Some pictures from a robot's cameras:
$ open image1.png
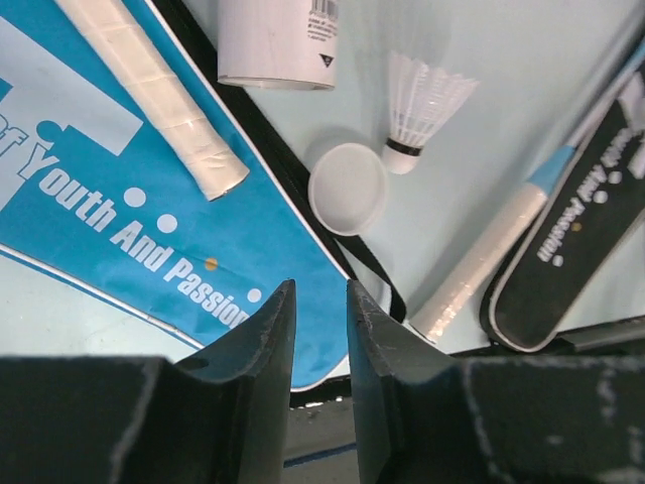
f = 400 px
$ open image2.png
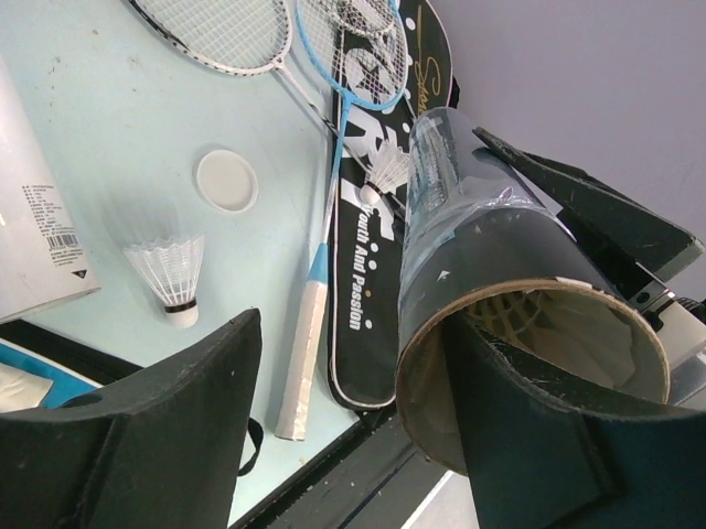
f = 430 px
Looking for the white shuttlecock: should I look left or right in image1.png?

right

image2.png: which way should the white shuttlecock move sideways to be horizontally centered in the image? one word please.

right

